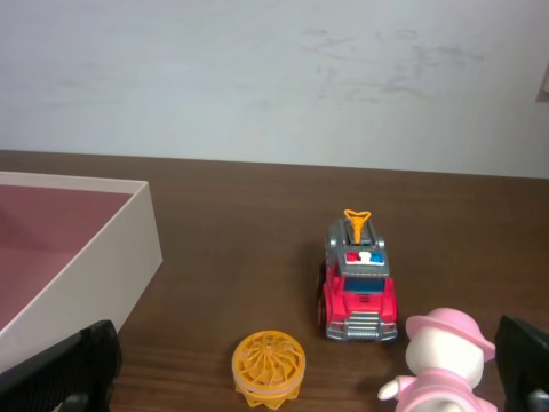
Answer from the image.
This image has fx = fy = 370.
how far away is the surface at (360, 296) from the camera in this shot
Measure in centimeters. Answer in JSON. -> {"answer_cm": 28.6}
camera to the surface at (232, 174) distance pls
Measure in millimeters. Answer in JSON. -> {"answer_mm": 583}
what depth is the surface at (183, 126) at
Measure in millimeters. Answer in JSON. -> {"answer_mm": 608}
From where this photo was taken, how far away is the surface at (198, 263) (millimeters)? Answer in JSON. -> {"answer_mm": 391}
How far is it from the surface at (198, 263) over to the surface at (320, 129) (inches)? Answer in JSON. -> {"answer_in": 12.1}
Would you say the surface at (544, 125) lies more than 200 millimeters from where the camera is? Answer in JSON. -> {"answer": true}
